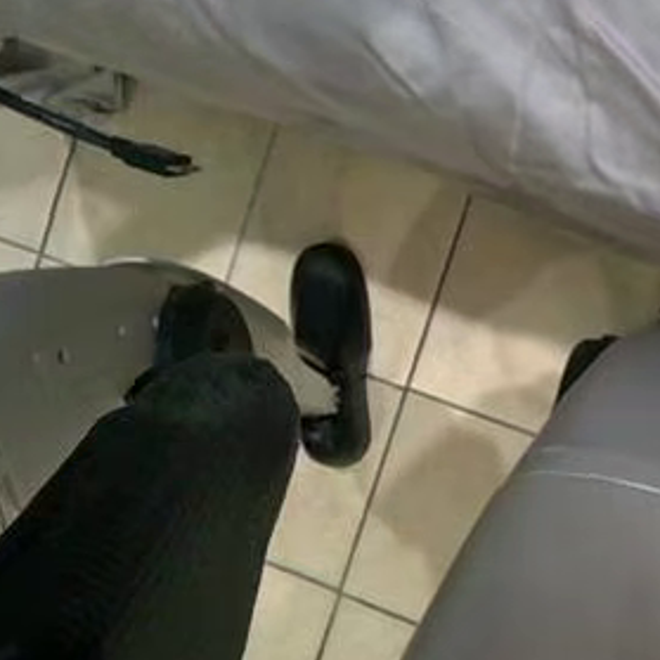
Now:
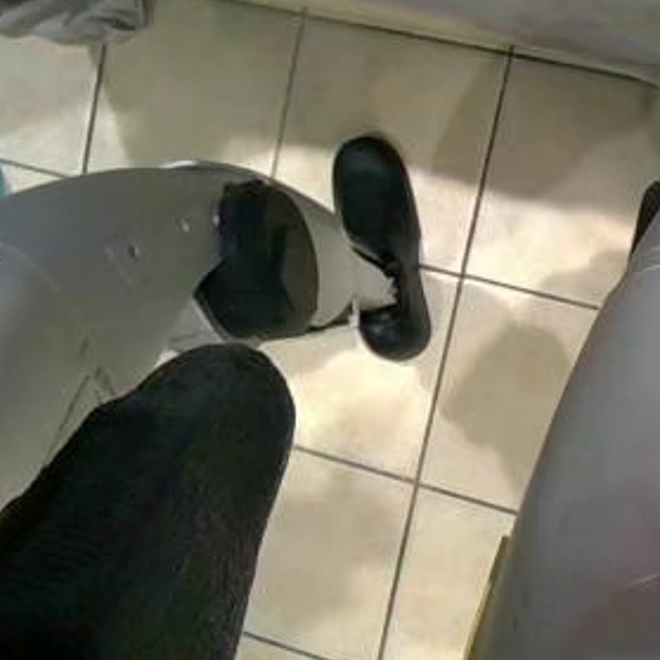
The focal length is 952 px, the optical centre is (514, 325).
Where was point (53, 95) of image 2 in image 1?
[21, 166]
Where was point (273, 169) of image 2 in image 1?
[229, 269]
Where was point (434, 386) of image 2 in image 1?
[367, 495]
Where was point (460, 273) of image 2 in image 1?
[404, 385]
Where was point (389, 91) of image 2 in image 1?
[354, 200]
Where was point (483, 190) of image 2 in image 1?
[436, 307]
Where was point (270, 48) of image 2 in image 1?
[242, 147]
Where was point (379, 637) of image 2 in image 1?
out of view
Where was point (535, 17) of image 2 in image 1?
[486, 179]
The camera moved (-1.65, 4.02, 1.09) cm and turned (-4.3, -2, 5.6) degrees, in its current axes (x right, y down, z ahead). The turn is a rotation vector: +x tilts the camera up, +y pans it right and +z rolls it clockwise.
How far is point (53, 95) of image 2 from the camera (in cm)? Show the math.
Same point in image 1: (21, 166)
Lens distortion: small
With the camera's turn undone = (21, 166) rotated by (4.3, 2, -5.6) degrees = (40, 143)
Disparity in y = 143 - 95 = 48 px
Pixels from centre = 143 - 325 = -182 px
Depth = (focal length * move down - pixels from centre * move ahead) / disparity = (952 * 4.02 - (-182) * 1.09) / 48 = (3827.04 - (-198.38)) / 48 = 4025.42 / 48 = 83.9 cm
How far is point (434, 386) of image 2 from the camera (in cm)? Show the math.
Same point in image 1: (367, 495)
Lens distortion: small
With the camera's turn undone = (367, 495) rotated by (4.3, 2, -5.6) degrees = (416, 433)
Disparity in y = 433 - 386 = 47 px
Pixels from centre = 433 - 325 = 108 px
Depth = (focal length * move down - pixels from centre * move ahead) / disparity = (952 * 4.02 - 108 * 1.09) / 47 = (3827.04 - 117.72) / 47 = 3709.32 / 47 = 78.9 cm
